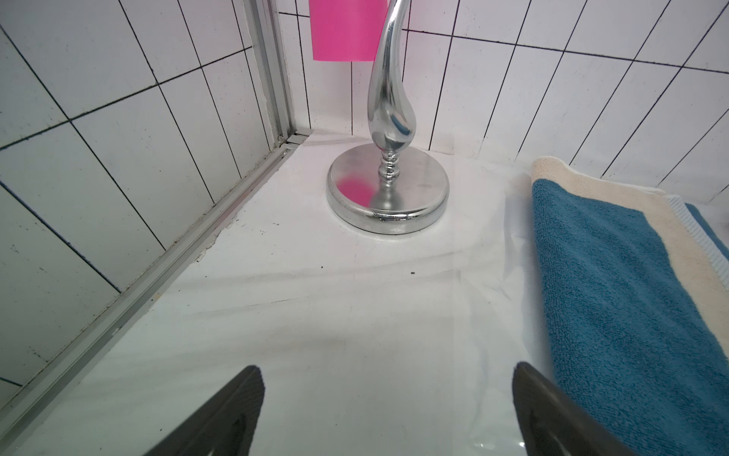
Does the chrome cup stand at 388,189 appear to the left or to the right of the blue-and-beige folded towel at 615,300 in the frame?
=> left
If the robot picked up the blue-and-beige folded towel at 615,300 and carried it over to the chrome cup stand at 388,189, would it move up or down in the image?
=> up
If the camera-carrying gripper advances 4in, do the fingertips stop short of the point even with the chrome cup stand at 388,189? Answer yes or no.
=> yes
